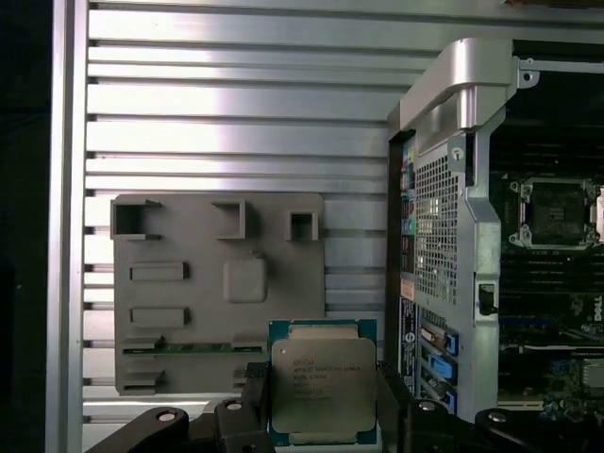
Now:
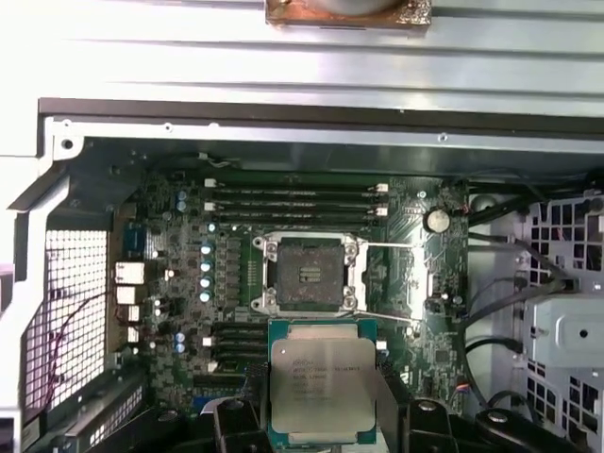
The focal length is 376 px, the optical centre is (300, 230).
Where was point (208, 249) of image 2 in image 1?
hidden
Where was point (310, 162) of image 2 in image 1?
[586, 114]
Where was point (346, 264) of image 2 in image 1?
[586, 205]
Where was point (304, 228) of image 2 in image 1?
[550, 175]
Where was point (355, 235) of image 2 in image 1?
[593, 181]
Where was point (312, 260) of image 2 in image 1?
[559, 202]
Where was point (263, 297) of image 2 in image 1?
[520, 232]
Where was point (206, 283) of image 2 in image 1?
hidden
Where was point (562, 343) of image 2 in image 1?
out of view
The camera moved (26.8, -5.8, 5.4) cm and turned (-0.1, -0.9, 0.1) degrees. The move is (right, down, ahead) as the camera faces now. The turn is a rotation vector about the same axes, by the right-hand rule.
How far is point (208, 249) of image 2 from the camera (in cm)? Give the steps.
Match in image 1: hidden, so can't triangulate
Depth ≈ 32.5 cm
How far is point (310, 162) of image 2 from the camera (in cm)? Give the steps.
Match in image 1: (586, 114)
Lens distortion: small
Without the rotation = (586, 114) rotated by (0.1, 0.9, -0.1) degrees = (595, 111)
Shift in x = 595 - 310 = 285 px
Pixels from centre = 595 - 300 = 295 px
Depth = (focal length * move right - pixels from centre * move ahead) / shift = (376 * 26.8 - 295 * 5.4) / 285 = (10076.8 - 1593) / 285 = 8483.8 / 285 = 29.8 cm
